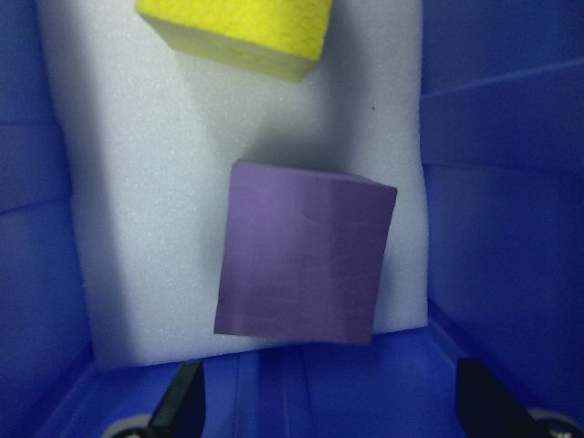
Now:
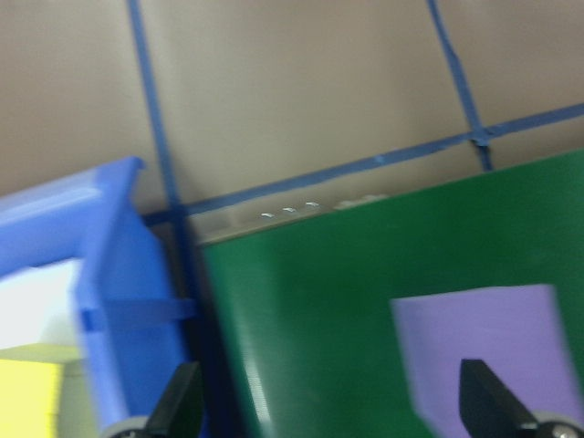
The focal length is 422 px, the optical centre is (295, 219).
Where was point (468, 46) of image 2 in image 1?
out of view
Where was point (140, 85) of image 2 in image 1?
out of view
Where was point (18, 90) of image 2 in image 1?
out of view
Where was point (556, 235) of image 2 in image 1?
out of view
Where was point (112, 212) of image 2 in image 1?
out of view
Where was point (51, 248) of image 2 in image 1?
out of view
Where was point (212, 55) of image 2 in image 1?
out of view
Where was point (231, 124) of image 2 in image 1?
out of view
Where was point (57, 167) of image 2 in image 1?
out of view
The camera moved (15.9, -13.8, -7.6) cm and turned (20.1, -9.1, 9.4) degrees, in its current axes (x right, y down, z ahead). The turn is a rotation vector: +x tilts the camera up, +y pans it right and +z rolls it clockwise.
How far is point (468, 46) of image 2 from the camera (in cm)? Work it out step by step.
In image 1: out of view, so can't triangulate
Estimated depth ≈ 34.0 cm
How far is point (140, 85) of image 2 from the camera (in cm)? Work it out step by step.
In image 1: out of view, so can't triangulate
Estimated depth ≈ 35.7 cm
